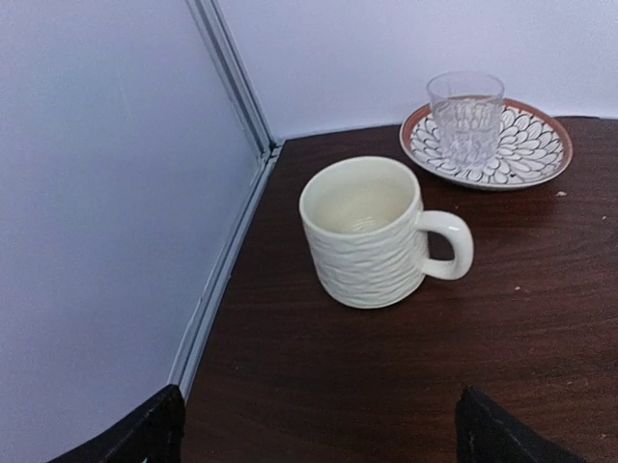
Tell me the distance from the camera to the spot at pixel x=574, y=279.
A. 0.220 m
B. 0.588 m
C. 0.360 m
A. 0.220 m
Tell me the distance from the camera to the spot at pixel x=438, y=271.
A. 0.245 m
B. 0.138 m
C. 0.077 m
A. 0.245 m
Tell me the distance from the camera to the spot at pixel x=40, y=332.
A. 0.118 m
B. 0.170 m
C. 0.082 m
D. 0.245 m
B. 0.170 m
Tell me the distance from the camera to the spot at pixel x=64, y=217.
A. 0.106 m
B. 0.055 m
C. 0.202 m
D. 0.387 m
C. 0.202 m
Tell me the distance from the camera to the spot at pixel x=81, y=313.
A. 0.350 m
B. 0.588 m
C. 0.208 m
C. 0.208 m
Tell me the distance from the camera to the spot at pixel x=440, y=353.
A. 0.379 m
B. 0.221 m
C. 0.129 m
B. 0.221 m
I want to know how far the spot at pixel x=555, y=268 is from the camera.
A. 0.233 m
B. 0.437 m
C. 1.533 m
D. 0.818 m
A. 0.233 m
